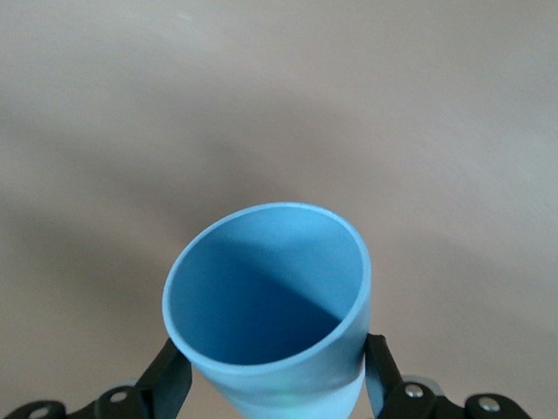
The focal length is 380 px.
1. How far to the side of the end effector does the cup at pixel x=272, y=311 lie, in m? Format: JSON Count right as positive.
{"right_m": -0.004}
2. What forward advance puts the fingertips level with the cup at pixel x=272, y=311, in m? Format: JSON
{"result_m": 0.025}
